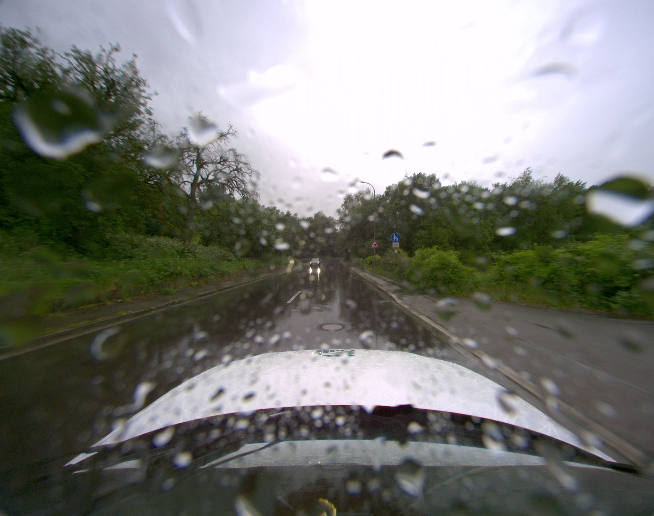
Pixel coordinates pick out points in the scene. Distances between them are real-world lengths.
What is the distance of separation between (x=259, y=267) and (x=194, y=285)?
1114 cm

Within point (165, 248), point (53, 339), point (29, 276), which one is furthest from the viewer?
point (165, 248)

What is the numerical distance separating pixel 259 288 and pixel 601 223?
48.1 metres

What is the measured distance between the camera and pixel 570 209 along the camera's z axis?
33.4 m

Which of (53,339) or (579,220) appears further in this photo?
(579,220)

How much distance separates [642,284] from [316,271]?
38.5m

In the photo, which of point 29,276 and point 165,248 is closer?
point 29,276

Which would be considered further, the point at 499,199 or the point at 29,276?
the point at 499,199

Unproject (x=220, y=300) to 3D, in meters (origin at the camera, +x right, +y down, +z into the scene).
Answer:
(-6.72, 2.64, 14.86)

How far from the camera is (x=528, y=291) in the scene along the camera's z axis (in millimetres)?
7866

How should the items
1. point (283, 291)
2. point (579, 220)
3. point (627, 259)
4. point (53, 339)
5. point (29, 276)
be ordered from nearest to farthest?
point (53, 339)
point (29, 276)
point (627, 259)
point (283, 291)
point (579, 220)

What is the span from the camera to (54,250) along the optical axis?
355 inches

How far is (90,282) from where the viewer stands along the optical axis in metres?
7.22

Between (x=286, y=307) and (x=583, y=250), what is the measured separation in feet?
32.5

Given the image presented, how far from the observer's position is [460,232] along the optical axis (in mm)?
29936

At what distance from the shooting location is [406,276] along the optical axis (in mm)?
12797

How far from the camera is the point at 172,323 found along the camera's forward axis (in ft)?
34.5

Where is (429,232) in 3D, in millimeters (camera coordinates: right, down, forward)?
(12804, -3130, 32006)

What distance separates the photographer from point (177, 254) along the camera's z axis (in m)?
15.1

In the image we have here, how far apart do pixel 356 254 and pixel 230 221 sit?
32.7 meters

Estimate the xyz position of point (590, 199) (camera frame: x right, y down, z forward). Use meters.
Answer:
(38.48, -8.30, 36.33)

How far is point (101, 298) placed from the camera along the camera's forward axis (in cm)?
744

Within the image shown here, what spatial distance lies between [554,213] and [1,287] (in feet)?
149
